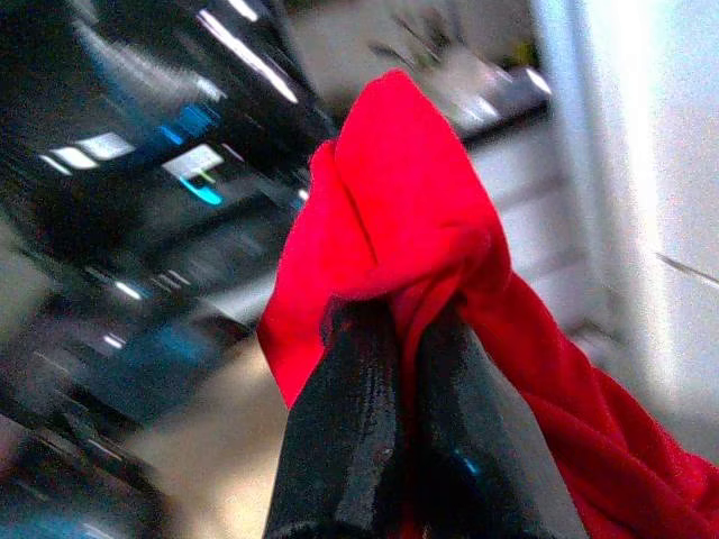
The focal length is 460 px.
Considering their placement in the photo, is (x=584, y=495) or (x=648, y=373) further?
(x=648, y=373)

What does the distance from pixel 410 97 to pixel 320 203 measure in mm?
30

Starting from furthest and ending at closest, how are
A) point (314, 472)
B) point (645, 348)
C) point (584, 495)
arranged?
point (645, 348), point (584, 495), point (314, 472)

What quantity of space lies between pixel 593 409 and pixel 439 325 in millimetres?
51

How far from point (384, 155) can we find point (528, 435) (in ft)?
0.20

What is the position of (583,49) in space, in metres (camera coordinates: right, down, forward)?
(0.113, -0.109, 0.225)

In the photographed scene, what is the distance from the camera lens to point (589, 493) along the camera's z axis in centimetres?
8.3

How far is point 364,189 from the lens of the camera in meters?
0.10

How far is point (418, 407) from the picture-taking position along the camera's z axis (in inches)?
2.60

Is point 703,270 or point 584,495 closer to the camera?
point 584,495

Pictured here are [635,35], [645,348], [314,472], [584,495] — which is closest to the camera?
[314,472]

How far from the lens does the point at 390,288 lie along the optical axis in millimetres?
74

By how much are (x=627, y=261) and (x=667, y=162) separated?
75 mm

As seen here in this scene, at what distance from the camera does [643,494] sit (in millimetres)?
80

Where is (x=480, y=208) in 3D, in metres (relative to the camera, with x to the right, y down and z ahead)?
(0.022, -0.011, 0.083)

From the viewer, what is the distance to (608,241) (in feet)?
0.91

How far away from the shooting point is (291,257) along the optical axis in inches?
4.31

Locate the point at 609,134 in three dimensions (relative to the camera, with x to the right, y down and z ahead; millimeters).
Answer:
(130, -68, 233)

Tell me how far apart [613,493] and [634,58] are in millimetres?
198

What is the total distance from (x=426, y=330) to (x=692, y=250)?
218mm

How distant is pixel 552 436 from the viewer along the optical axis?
3.28 inches

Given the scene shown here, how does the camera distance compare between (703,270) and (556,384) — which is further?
(703,270)

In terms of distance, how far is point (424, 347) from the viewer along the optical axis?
7.0cm
